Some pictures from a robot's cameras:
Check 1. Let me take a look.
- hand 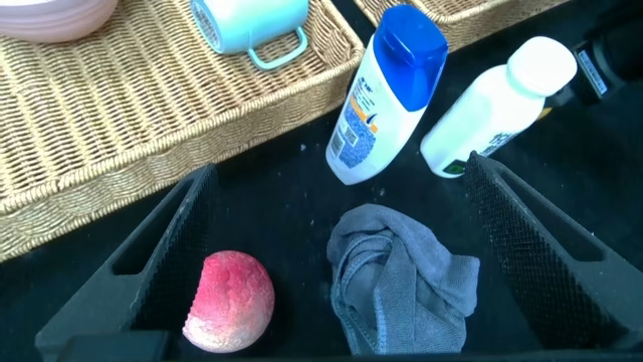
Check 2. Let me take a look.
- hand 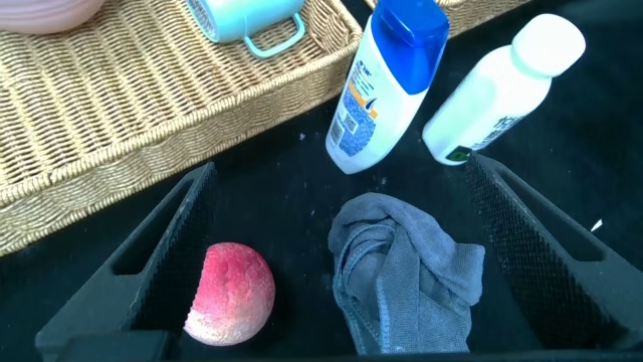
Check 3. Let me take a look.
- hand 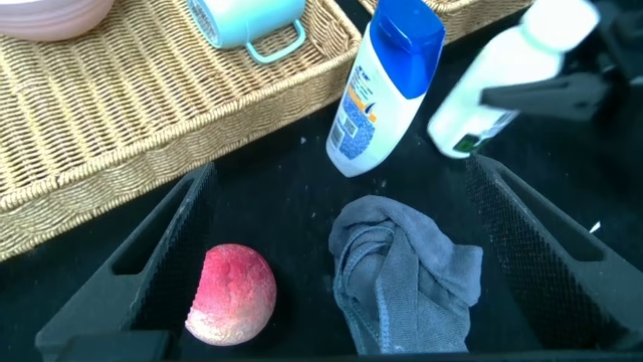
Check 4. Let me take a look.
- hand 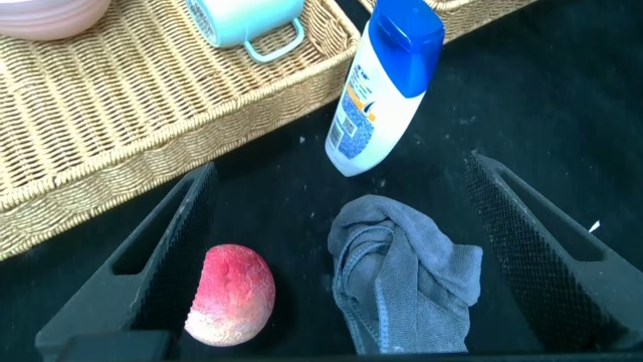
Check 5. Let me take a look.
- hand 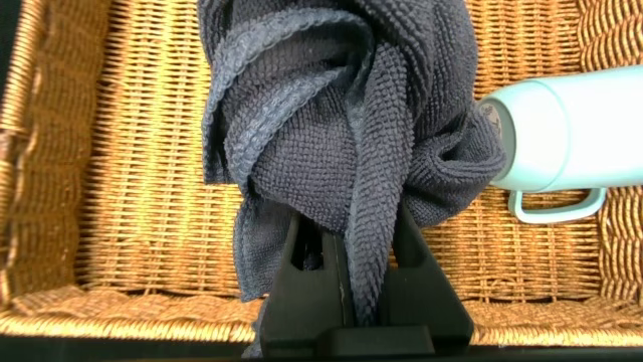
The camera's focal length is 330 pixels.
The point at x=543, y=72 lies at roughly 26.4 centimeters from the camera.
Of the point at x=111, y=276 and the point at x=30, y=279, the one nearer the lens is the point at x=30, y=279.
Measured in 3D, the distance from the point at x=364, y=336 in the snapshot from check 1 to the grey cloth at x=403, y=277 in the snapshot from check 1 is 5.9 centimeters.
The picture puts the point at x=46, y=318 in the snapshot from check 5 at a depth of 16.5 centimeters.
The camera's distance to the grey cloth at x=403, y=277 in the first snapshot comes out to 22.9 centimeters.
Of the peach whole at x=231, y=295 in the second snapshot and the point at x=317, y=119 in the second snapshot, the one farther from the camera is the point at x=317, y=119 in the second snapshot.
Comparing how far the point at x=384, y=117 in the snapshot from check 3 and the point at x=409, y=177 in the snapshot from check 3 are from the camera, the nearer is the point at x=384, y=117 in the snapshot from check 3.
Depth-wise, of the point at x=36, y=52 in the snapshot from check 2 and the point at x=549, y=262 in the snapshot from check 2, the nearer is the point at x=549, y=262 in the snapshot from check 2.
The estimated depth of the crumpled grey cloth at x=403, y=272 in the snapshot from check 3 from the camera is 22.5 centimeters.
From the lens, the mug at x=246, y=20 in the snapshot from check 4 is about 30.7 centimeters away.
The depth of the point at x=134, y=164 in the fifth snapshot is 23.4 centimeters.
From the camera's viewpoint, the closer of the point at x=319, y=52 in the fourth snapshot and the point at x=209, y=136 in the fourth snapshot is the point at x=209, y=136 in the fourth snapshot.
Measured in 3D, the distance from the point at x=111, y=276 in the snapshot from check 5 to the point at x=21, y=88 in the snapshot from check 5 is 12.7 centimeters.
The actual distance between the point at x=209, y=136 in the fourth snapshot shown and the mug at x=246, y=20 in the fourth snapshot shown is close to 12.4 centimeters.
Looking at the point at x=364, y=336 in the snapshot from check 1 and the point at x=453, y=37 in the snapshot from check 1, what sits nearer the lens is the point at x=364, y=336 in the snapshot from check 1.
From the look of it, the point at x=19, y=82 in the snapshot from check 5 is 18.1 centimeters from the camera.
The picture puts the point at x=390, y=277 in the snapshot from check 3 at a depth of 22.2 centimeters.
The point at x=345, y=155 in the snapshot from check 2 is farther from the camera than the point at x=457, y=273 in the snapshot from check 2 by 5.5 centimeters.
